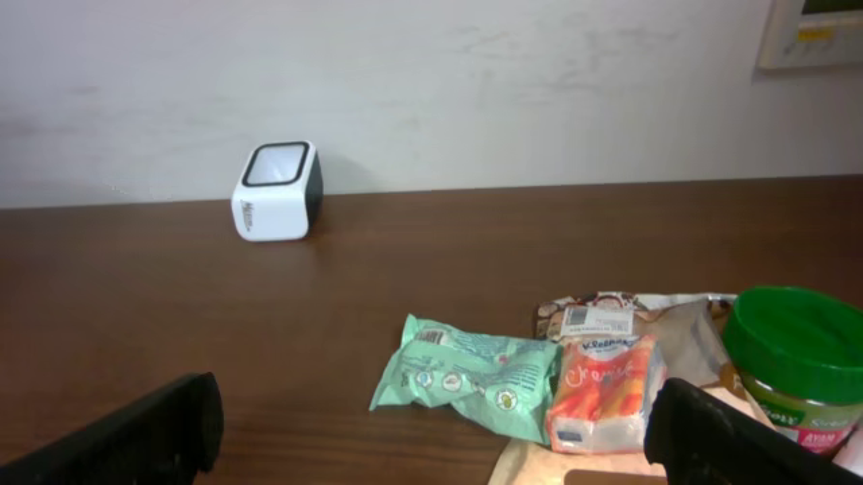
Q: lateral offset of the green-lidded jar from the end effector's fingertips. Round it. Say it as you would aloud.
Right eighteen centimetres.
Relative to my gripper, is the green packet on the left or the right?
Right.
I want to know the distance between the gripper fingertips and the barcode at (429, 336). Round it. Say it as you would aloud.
Twenty-one centimetres.
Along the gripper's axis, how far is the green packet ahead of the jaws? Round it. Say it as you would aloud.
Fourteen centimetres.
